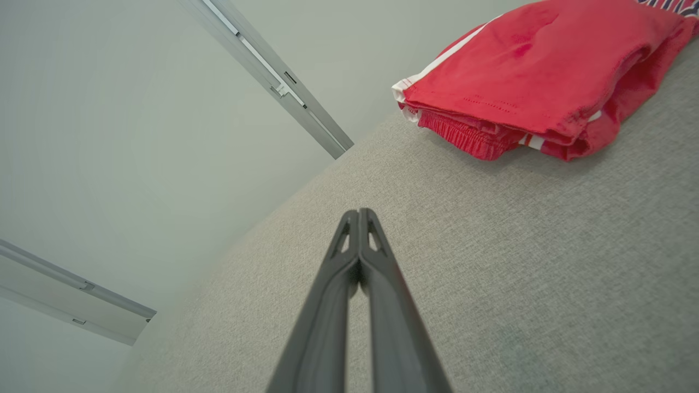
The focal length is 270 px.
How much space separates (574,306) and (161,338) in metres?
0.582

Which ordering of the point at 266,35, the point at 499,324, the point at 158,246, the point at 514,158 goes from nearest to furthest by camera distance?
the point at 499,324 → the point at 514,158 → the point at 266,35 → the point at 158,246

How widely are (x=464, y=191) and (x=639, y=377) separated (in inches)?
5.85

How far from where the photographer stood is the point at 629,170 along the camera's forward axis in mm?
158

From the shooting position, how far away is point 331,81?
674 millimetres

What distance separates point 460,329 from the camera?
0.166m

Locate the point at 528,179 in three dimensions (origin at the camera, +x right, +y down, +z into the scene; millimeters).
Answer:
(134, -13, 197)

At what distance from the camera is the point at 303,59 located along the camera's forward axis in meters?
0.641

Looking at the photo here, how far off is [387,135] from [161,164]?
2.211 ft

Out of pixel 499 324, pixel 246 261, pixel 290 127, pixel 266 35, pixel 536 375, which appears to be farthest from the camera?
pixel 290 127

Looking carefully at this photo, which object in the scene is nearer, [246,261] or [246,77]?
[246,261]

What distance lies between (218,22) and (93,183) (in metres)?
0.591

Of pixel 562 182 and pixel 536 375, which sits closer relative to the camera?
pixel 536 375

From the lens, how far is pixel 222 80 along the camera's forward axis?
2.101 ft

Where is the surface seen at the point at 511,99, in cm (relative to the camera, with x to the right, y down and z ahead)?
(11.1, -6.6, 18.0)

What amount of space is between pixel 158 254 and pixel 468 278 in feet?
3.428

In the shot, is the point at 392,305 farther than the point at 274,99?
No

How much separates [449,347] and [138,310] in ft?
4.239

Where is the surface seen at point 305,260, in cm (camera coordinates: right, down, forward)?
(-4.9, 7.4, 30.8)

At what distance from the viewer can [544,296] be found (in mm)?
150

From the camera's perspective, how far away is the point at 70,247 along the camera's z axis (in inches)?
33.64

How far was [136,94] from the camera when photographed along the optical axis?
2.074 ft

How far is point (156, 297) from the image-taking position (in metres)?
1.023
